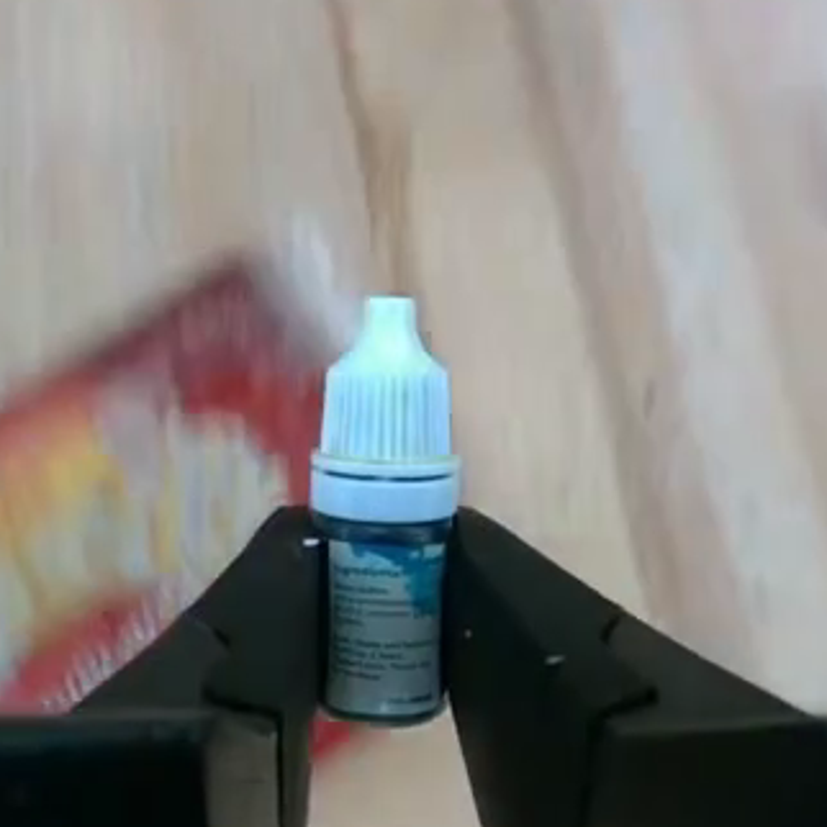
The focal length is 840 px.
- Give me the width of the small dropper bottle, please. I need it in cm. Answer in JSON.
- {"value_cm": 1.6}
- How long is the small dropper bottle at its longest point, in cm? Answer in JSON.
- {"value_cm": 4.9}
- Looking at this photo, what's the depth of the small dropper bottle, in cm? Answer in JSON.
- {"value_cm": 9.2}
